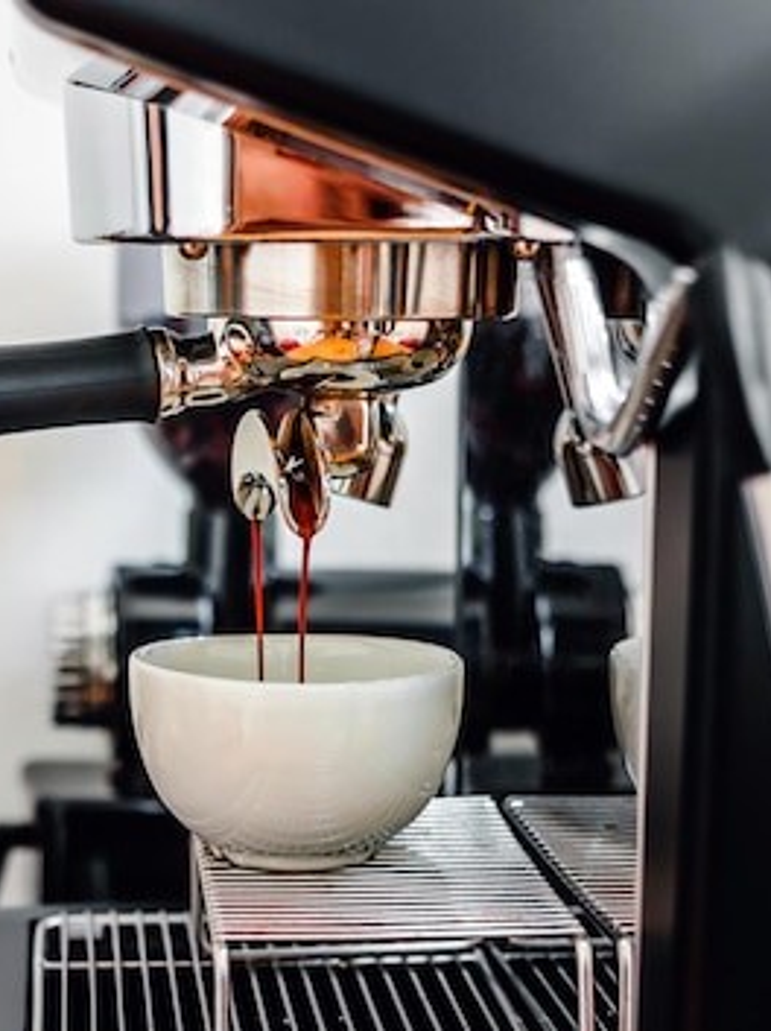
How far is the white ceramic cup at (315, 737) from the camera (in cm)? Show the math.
Opposite edges: (130, 712), (464, 712)
Real span ≈ 9.3 cm
Apparent span = 464 - 130 = 334 px
Focal length ≈ 1890 px
Depth = focal length × real span / apparent span = 1890 × 9.3 / 334 = 52.6 cm
